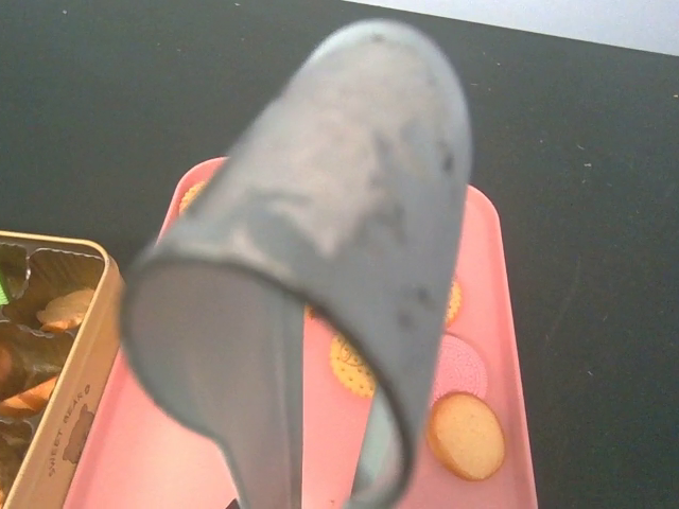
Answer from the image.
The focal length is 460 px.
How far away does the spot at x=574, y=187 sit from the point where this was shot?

About 14.0 inches from the camera.

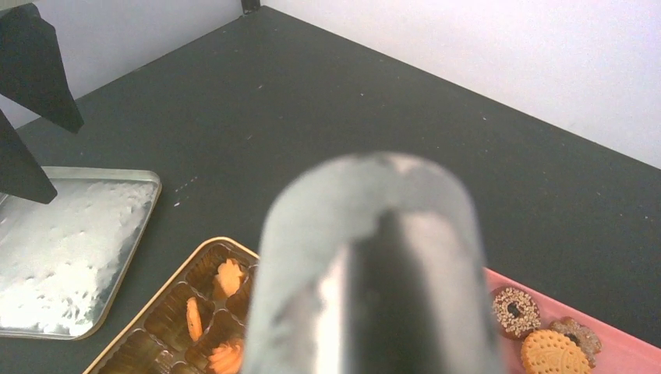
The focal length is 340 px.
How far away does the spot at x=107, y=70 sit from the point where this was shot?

About 22.6 inches from the camera.

